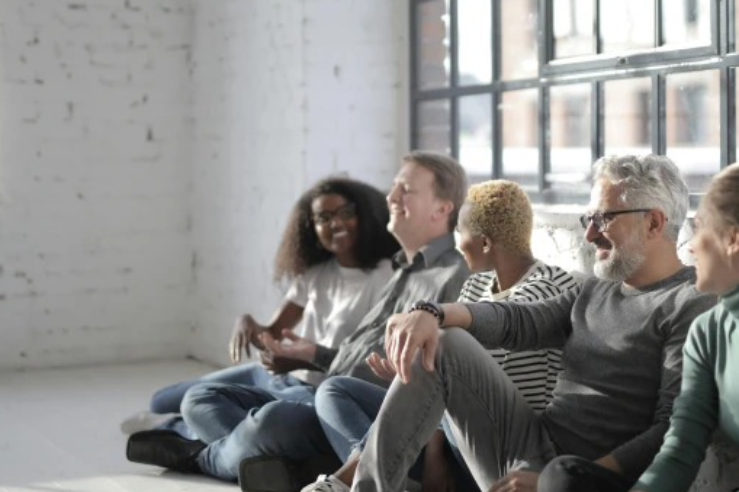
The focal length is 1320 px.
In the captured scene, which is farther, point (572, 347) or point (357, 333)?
point (357, 333)

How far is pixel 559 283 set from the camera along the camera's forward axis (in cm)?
355

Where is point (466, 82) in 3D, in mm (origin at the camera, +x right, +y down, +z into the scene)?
(394, -665, 5342)

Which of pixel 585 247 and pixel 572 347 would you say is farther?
pixel 585 247

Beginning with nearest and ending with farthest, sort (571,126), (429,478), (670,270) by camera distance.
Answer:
(670,270)
(429,478)
(571,126)

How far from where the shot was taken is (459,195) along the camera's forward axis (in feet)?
14.0

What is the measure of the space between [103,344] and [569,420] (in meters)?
4.19

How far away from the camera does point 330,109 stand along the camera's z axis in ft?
19.0

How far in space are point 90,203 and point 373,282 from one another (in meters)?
2.76

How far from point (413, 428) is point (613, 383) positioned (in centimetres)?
49

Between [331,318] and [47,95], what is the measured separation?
282 cm

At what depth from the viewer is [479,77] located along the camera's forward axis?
5234 mm

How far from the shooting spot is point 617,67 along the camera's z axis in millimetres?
4318

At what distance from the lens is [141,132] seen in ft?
22.8

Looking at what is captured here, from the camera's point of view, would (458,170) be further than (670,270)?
Yes

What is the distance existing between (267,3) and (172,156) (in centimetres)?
130

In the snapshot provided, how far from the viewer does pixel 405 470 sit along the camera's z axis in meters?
3.24

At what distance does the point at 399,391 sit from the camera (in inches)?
126

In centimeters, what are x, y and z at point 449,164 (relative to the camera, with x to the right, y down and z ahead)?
(26, -26, 424)

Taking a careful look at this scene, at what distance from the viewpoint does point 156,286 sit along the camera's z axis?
704 cm

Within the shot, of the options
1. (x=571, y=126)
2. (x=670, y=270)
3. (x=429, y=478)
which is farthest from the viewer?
(x=571, y=126)

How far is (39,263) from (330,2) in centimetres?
217

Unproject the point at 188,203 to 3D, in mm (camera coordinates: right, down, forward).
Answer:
(-965, -225, 7087)
